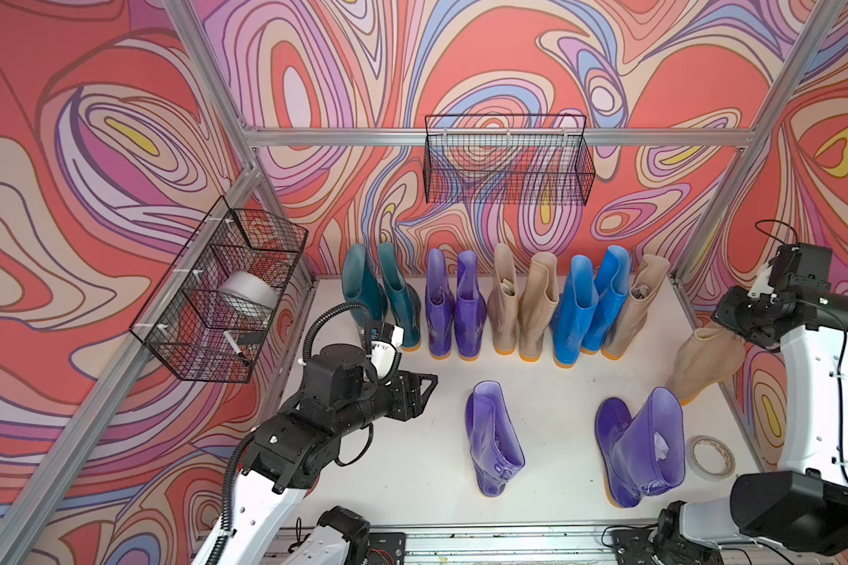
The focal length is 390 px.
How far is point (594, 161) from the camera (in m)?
0.99
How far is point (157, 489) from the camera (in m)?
0.68
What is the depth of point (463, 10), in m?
0.76
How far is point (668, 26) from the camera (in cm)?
77.2
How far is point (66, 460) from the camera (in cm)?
49.8
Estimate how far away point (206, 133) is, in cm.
80.8
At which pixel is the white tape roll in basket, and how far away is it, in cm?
(244, 285), 75.6 cm
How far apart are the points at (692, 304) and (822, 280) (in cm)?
72.0
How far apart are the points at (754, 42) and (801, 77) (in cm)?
12.1
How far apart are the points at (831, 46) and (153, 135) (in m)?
1.25
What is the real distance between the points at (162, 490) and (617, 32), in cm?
122.2
